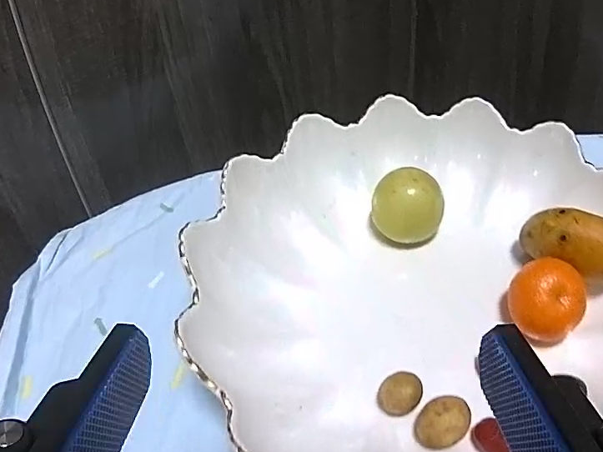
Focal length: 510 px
### Toward the green grape at (405, 202): must the white scalloped bowl at (304, 311) shift left or right in the frame?
1) right 2) left
1)

### I need to know whether the green grape at (405, 202) is too wide for fingers that open to 1 inch. Is it?
1) Yes 2) No
1)

### If the green grape at (405, 202) were slid to the white scalloped bowl at (304, 311), which way would it move in the image, down or up?
1) up 2) down
2)

